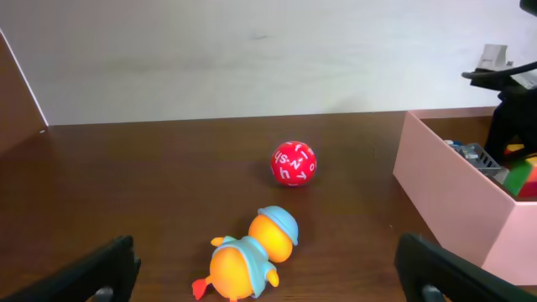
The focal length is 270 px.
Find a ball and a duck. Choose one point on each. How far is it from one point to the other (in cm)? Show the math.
Ball: pixel (293, 164), depth ≈ 37.0 cm
Duck: pixel (251, 257), depth ≈ 24.8 cm
Gap in the image plane ≈ 9.3 cm
Depth gap = 37.0 - 24.8 = 12.2 cm
Total distance = √(gap in the image plane² + depth gap²) = √(9.3² + 12.2²) = 15.3 cm
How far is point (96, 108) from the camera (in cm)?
64.4
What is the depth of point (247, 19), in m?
0.543
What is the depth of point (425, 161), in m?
0.323
